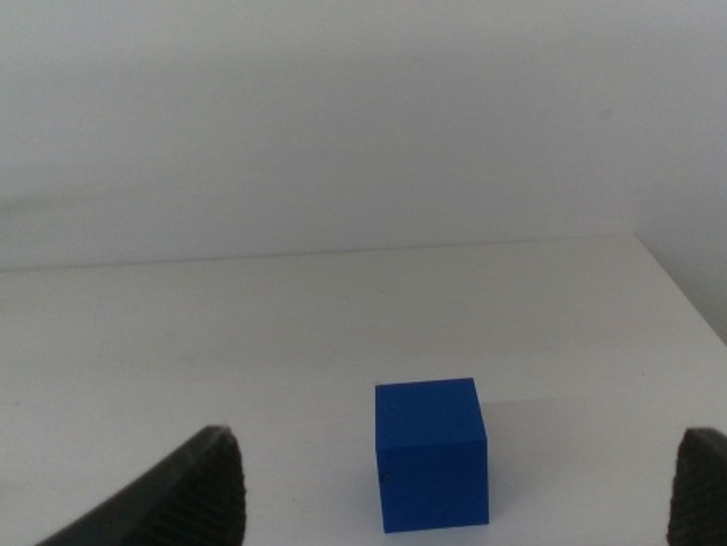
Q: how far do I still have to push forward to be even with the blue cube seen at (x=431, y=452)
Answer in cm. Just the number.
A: 17
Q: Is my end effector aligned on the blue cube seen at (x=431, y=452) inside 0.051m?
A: No
